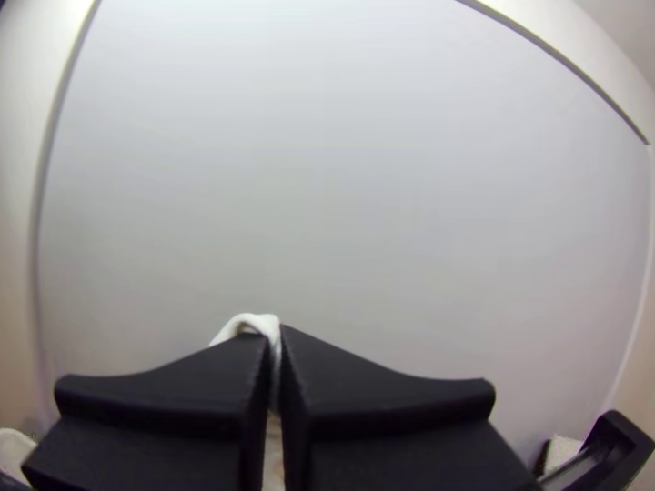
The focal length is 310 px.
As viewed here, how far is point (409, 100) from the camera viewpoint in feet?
1.846

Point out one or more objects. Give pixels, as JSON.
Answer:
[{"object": "shirt", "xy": [250, 320]}]

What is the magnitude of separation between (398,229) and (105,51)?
29.16 inches

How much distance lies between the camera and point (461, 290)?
0.604 m

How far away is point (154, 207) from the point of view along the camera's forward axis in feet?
1.698

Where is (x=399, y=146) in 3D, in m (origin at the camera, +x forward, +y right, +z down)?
(0.566, 0.141, -0.185)

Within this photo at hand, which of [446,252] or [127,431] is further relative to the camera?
[446,252]

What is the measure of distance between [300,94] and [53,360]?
839mm

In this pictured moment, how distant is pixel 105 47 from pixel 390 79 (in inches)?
24.67

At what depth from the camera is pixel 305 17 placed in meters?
0.525

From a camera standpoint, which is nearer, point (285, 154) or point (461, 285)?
point (285, 154)

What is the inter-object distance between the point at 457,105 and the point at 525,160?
0.209 m

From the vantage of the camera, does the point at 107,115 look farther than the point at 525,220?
No

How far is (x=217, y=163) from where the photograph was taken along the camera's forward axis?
527mm

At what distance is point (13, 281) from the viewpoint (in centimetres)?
46.3

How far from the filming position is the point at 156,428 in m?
0.035

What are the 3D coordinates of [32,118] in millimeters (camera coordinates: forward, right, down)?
(443, -672, -314)

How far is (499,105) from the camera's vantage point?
0.588 meters
